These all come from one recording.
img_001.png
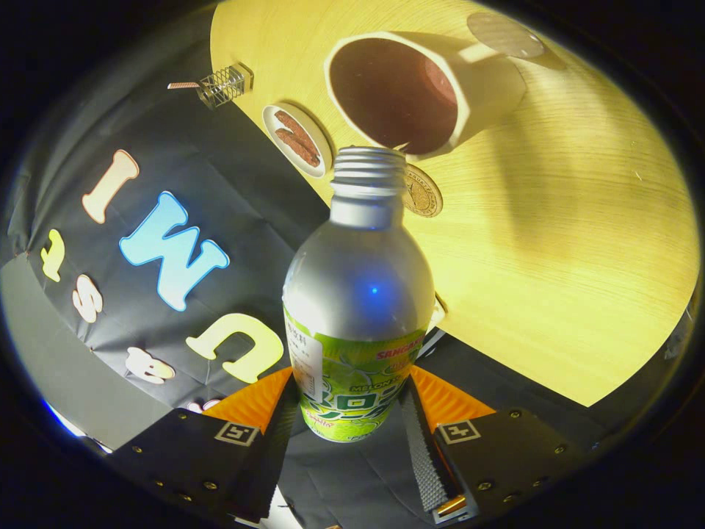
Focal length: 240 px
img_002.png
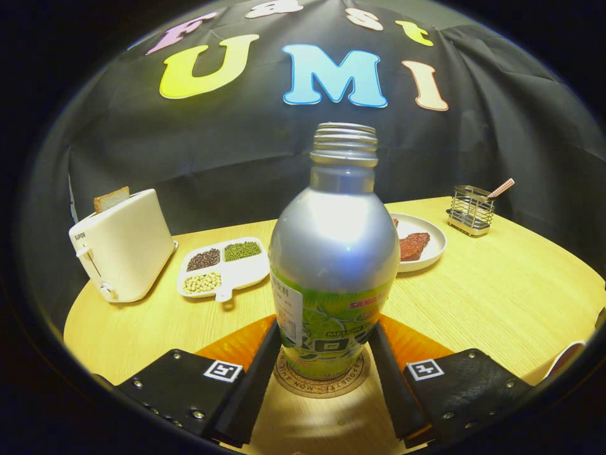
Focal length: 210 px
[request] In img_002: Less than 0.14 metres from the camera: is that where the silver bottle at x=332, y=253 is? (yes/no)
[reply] yes
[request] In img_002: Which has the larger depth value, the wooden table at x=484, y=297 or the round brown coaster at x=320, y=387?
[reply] wooden table
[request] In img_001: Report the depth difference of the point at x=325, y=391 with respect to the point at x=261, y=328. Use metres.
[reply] -0.655
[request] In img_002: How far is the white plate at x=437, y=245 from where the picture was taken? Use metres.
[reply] 0.302
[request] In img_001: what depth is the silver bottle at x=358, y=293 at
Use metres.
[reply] 0.076
